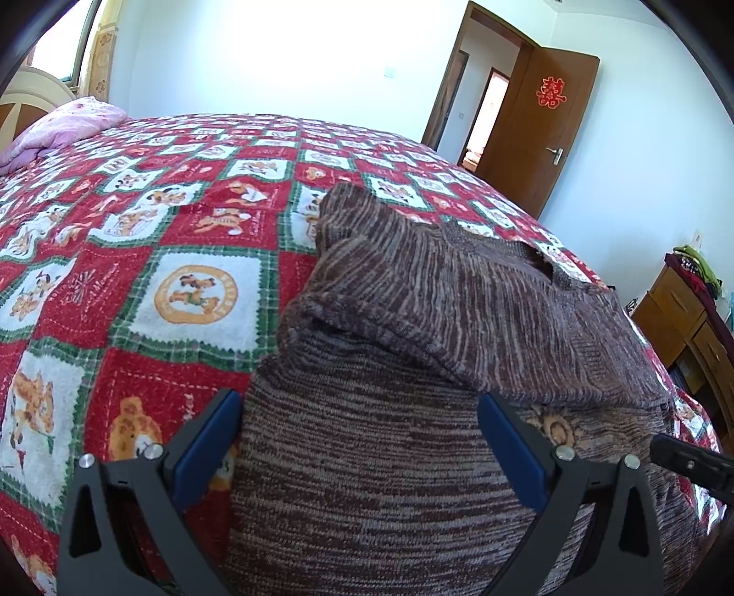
Q1. Is the surface at (x=236, y=188) farther from the camera than the surface at (x=393, y=304), or is it the other way around? Reply in plain English.
A1. The surface at (x=236, y=188) sits farther back.

Q2. What's the depth of the surface at (x=249, y=427) in this frame (meters)? Reply in plain English.
A2. I'd estimate 0.095 m.

Q3. Please report the distance between the lens and the surface at (x=518, y=332). In meters, please. Reply in plain English.
A3. Depth: 0.174 m.

